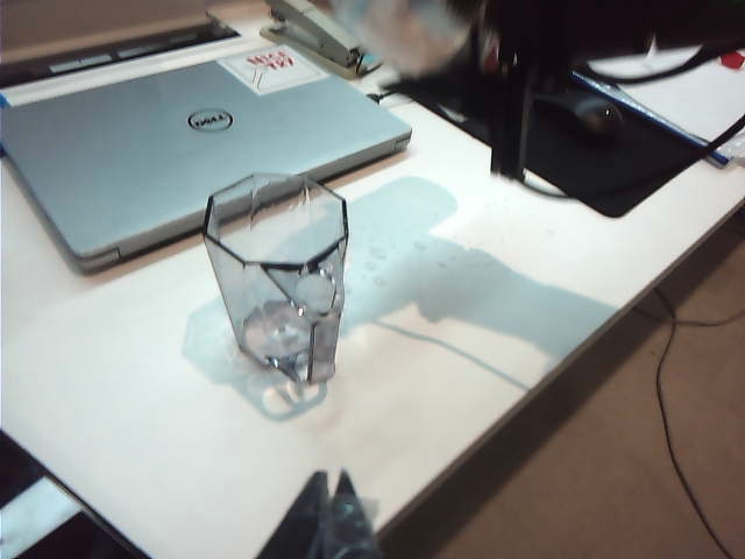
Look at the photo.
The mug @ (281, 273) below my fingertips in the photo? No.
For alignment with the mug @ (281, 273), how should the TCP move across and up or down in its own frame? 4.3 centimeters to the left / 4.5 centimeters down.
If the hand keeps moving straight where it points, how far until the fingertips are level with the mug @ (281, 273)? 16.7 centimeters.
